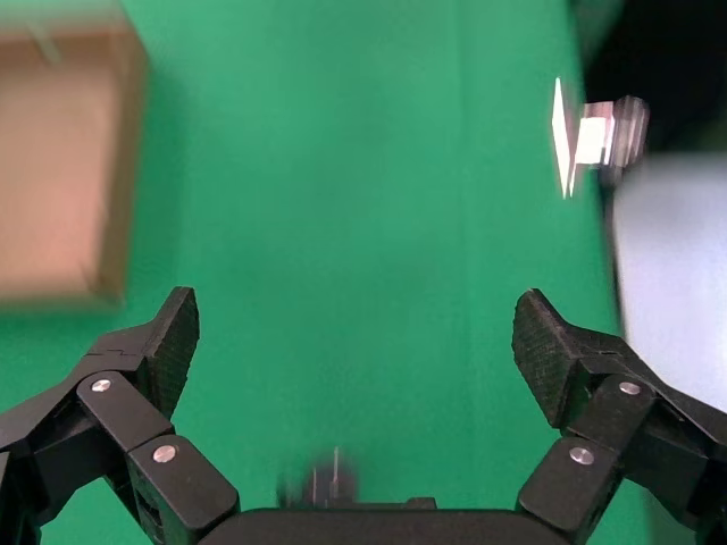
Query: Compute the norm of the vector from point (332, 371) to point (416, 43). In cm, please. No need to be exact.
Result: 29 centimetres or so.
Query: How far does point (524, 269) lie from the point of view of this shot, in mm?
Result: Approximately 384 millimetres.
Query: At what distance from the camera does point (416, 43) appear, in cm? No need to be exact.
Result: Point (416, 43) sits about 44 centimetres away.
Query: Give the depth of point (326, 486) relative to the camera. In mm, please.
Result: 340 millimetres.
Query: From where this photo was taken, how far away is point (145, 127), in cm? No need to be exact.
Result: Somewhere near 41 centimetres.
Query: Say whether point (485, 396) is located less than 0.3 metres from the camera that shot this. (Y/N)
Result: N
